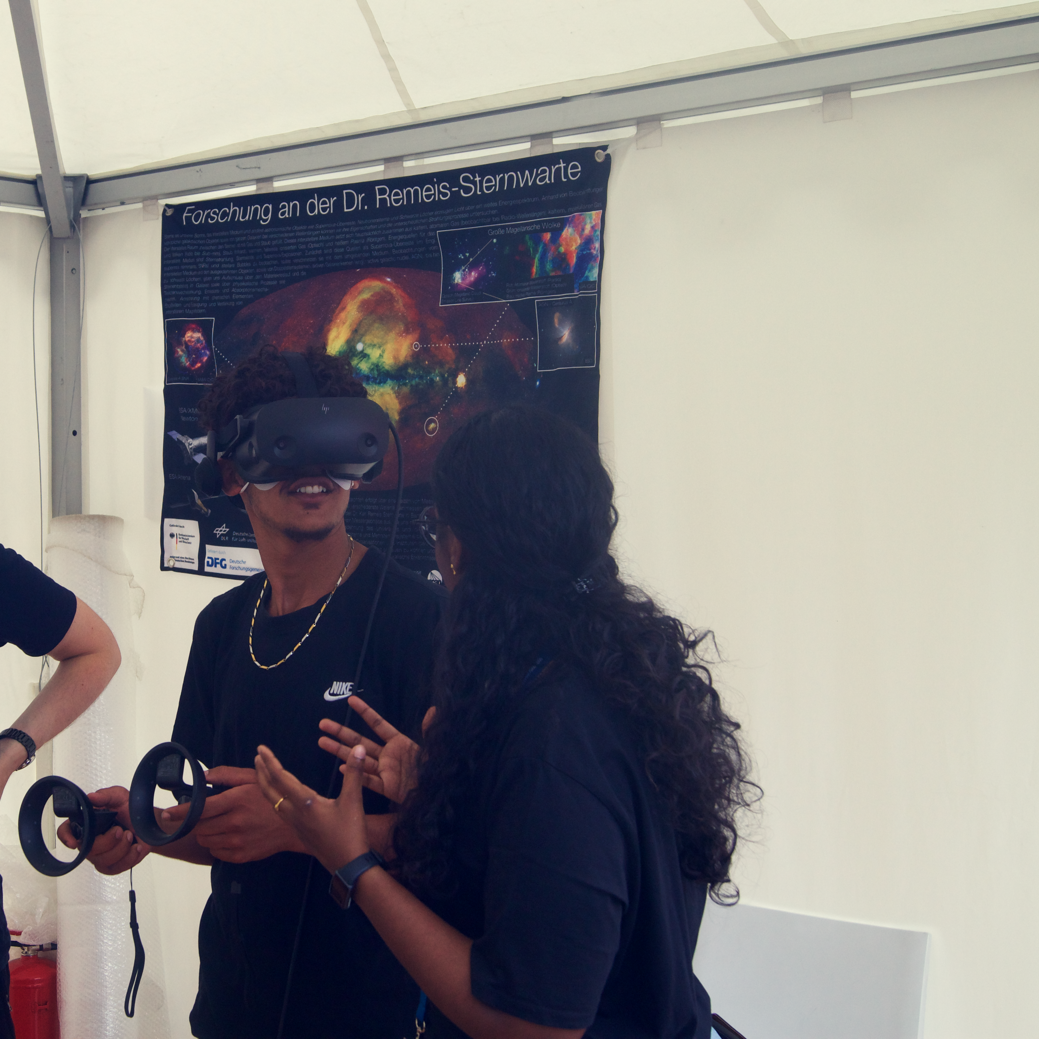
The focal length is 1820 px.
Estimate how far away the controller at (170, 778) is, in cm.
198.0
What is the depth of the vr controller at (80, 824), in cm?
197.0
